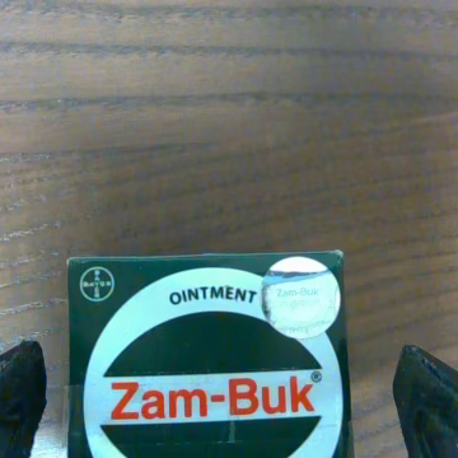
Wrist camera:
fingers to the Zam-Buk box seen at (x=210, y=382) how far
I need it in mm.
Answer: 9 mm
